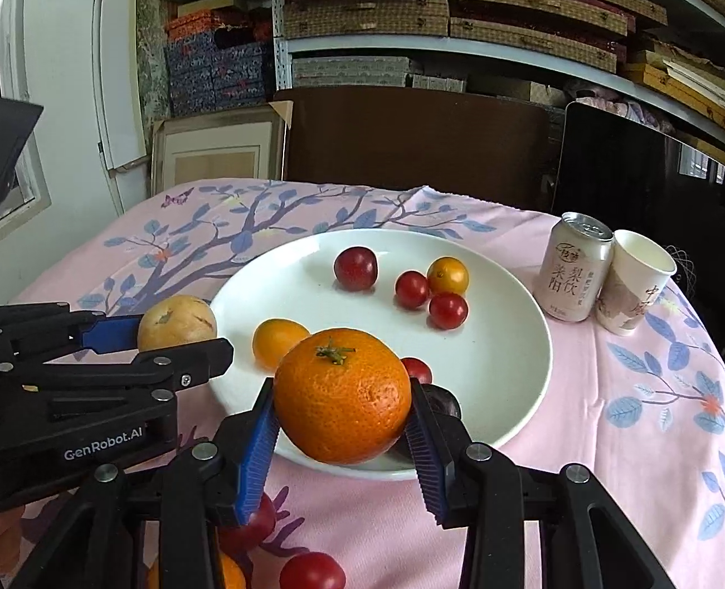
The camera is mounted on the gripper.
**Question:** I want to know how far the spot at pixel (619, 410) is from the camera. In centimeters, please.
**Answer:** Looks like 19.7 cm.

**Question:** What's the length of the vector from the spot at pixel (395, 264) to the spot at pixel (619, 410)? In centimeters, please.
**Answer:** Straight line: 24.4 cm.

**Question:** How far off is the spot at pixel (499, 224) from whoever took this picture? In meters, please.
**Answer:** 0.428 m from the camera.

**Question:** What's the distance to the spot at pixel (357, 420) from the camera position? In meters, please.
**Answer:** Close to 0.090 m.

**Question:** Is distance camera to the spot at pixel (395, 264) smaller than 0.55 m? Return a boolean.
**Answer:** True

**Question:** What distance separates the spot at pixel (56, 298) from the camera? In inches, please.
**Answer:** That's 11.6 in.

